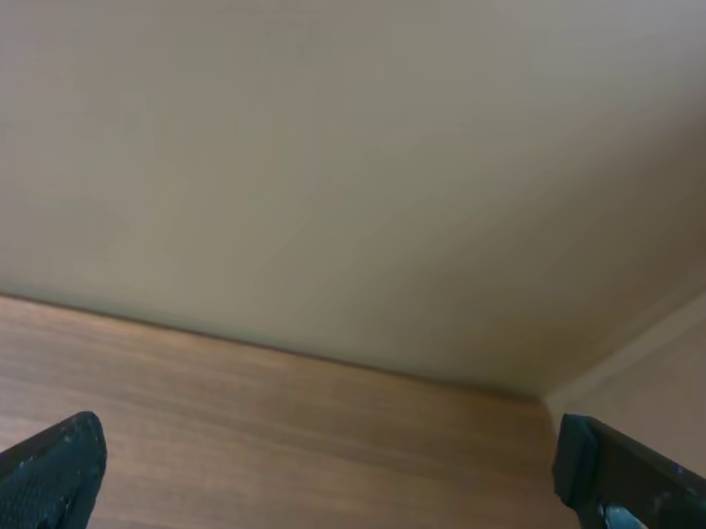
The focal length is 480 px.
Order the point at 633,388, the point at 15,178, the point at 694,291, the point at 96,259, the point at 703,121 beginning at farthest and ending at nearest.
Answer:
the point at 633,388
the point at 694,291
the point at 96,259
the point at 15,178
the point at 703,121

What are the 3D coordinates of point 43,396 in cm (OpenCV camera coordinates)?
(-33.0, 14.0, 49.4)

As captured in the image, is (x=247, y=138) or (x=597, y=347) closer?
(x=247, y=138)

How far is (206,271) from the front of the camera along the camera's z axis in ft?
1.78

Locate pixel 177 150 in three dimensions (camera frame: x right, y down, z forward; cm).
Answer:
(-15.9, -10.3, 42.4)

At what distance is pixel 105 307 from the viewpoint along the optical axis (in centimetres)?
58.1

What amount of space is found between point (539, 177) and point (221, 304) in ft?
1.27

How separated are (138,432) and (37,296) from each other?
0.701 ft

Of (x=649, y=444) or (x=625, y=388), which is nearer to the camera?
(x=649, y=444)

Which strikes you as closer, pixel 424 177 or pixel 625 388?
pixel 424 177

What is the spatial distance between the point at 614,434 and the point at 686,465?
62.1 cm

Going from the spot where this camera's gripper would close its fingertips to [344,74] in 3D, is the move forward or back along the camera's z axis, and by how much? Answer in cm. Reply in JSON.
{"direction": "forward", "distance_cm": 27.8}

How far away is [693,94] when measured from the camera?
394 millimetres

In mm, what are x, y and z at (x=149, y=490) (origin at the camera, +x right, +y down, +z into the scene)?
(-208, 230, 477)

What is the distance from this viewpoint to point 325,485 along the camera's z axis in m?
0.55

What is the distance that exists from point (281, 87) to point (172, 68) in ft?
0.28

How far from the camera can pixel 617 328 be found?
644mm

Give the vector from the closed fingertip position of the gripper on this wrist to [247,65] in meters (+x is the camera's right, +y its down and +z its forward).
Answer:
(-0.079, -0.189, 0.271)

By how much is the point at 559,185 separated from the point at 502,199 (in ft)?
0.18

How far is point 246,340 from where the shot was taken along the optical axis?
0.64 meters

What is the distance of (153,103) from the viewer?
15.31 inches

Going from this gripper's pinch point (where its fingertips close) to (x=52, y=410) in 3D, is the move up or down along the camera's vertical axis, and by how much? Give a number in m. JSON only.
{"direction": "down", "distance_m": 0.119}

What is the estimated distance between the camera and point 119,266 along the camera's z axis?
531 mm

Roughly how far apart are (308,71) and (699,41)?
295 mm

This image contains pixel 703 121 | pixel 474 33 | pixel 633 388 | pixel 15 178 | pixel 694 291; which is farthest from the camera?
pixel 633 388

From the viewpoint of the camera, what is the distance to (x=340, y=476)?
56.3 cm

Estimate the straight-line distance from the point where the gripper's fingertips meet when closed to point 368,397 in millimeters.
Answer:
575
